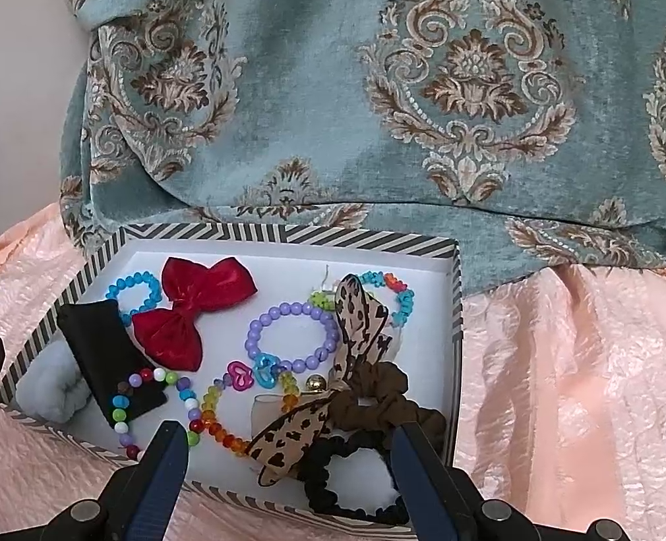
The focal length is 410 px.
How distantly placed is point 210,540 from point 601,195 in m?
0.439

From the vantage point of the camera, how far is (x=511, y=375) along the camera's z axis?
0.240 metres

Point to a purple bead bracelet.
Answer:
(293,338)

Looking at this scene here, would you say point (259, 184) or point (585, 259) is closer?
point (585, 259)

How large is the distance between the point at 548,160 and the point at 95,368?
42.1 centimetres

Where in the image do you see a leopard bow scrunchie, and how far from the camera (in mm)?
(359, 381), 236 mm

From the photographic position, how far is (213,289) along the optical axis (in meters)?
0.318

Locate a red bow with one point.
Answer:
(198, 308)

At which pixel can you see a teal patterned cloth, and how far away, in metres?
[412, 58], 0.338 metres

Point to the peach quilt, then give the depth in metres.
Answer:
(610,420), 0.222 metres

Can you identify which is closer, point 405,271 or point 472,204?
point 405,271

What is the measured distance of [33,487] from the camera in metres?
0.193

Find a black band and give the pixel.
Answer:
[109, 351]

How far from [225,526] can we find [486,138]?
0.378 m

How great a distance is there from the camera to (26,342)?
0.866 feet

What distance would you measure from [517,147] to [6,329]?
555 millimetres

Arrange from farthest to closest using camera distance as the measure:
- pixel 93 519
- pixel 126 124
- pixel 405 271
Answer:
pixel 126 124
pixel 405 271
pixel 93 519

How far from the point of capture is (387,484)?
204mm

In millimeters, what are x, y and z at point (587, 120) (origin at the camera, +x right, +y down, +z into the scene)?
(242, -149, 313)

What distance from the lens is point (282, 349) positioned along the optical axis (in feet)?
0.942

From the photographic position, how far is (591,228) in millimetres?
359

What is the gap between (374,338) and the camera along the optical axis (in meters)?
0.262

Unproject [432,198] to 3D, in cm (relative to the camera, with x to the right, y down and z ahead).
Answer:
(9.4, -6.9, 37.2)
